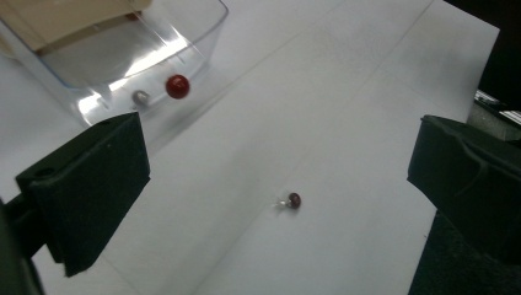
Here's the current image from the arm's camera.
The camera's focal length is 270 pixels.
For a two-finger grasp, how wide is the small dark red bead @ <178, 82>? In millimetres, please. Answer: Close to 16 millimetres.
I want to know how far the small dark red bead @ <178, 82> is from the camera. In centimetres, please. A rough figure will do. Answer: Depth: 18 centimetres.
